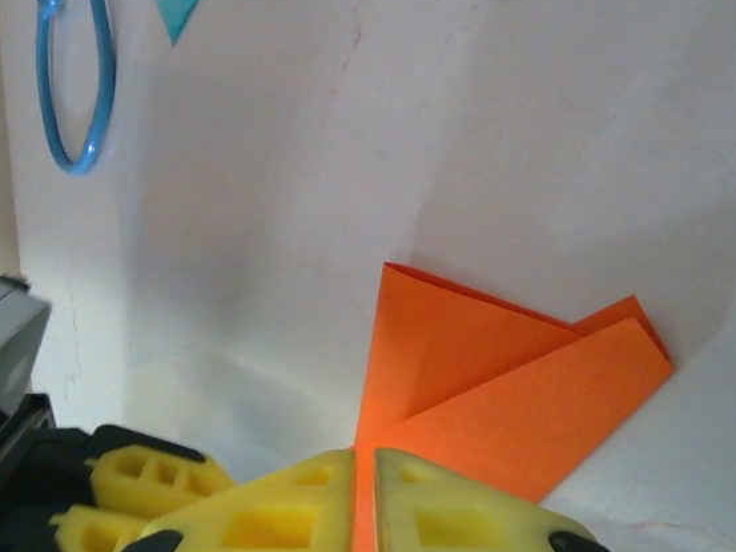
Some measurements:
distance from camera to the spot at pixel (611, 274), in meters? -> 0.117
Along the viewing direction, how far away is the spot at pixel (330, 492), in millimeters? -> 73
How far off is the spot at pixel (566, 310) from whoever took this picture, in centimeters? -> 12.6
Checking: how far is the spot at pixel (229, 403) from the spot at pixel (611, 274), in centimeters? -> 19.2
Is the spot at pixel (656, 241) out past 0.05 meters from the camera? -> yes
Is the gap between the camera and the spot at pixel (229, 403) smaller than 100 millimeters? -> no
